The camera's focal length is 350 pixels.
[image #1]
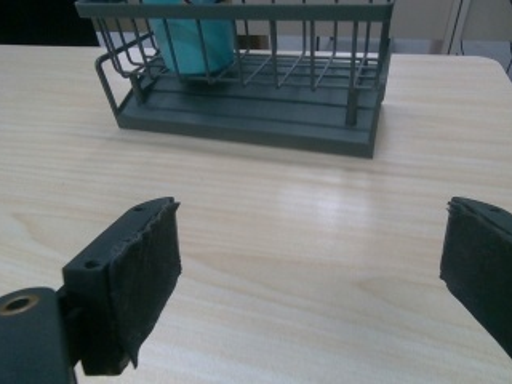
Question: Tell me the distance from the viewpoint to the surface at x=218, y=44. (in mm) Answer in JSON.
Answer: {"value_mm": 278}

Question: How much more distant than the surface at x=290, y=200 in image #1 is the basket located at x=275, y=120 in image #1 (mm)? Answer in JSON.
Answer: {"value_mm": 49}

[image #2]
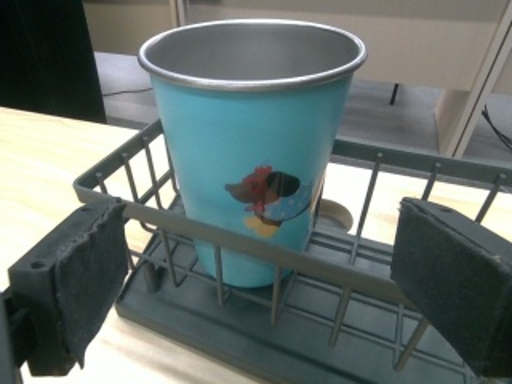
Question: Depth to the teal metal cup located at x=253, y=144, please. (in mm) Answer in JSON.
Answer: {"value_mm": 120}

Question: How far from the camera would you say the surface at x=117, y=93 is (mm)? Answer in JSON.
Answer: {"value_mm": 2067}

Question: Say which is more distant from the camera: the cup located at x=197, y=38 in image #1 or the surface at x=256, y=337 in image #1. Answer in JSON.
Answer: {"value": "cup located at x=197, y=38 in image #1"}

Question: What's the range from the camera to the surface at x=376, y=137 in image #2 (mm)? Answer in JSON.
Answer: {"value_mm": 1713}

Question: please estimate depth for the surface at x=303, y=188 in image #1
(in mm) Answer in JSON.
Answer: {"value_mm": 238}

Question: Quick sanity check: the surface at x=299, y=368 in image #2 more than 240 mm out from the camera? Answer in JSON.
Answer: {"value": false}

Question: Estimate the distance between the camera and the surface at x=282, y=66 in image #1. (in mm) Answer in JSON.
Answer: {"value_mm": 300}

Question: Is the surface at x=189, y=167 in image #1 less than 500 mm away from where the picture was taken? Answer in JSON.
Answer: {"value": true}

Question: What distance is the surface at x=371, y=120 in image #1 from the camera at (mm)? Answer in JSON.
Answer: {"value_mm": 250}

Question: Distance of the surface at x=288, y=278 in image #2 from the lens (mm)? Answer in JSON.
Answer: {"value_mm": 208}

